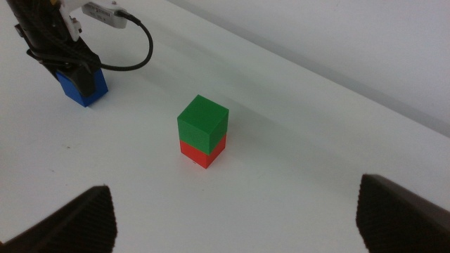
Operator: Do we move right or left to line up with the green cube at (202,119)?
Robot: I'm going with left.
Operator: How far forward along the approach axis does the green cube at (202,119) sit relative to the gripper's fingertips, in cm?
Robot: Close to 30 cm.
